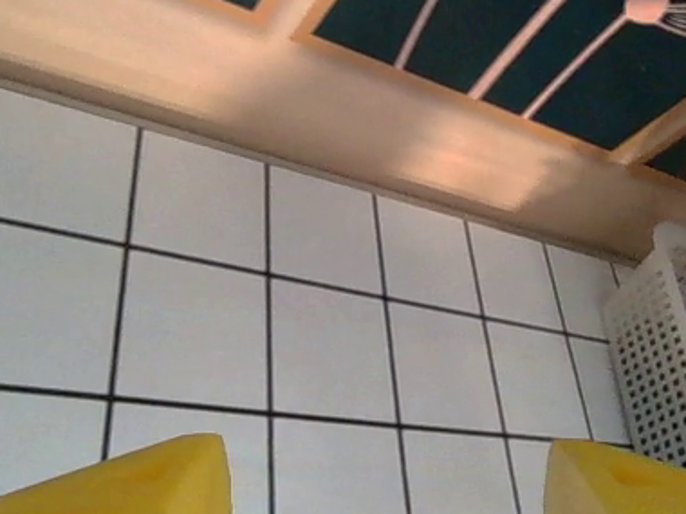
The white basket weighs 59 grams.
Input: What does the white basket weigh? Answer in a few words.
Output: 59 grams
Input: Could you estimate how far the spot at x=324, y=408 is from the camera? A rough figure will do.
Output: 49 centimetres
Input: Find the real distance, not the image one, between the basket near x=668, y=356 and the spot at x=244, y=367. A rough figure will do.
Output: 36 centimetres
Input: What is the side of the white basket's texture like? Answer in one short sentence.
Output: It is covered in rows of small holes.
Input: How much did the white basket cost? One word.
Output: Unknown
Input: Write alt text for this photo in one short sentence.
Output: A tilted view of white tiles with dark lines, a white perforated basket at the right, and yellow gripper fingers at the bottom.
